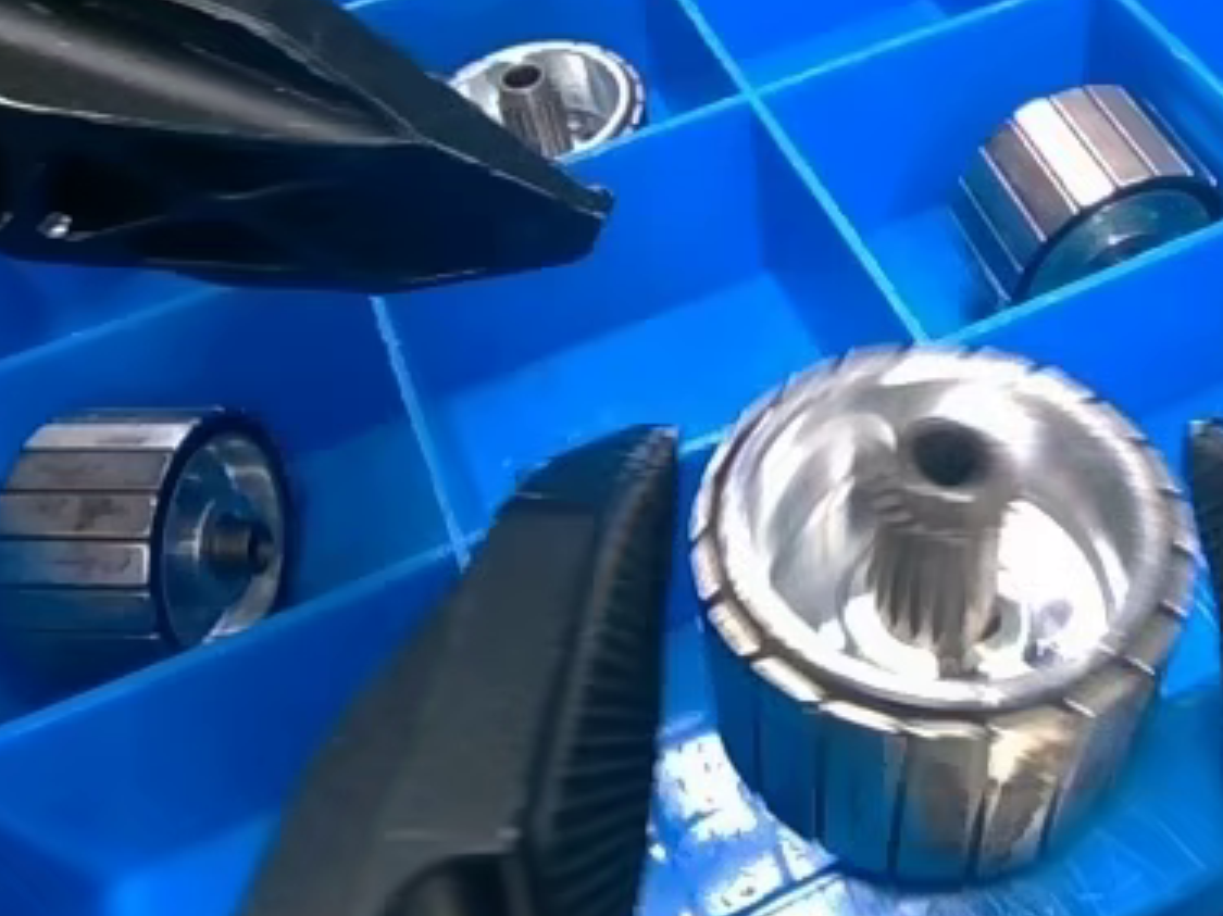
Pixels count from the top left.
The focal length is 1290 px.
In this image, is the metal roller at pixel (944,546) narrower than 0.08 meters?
yes
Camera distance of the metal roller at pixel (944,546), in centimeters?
9 centimeters
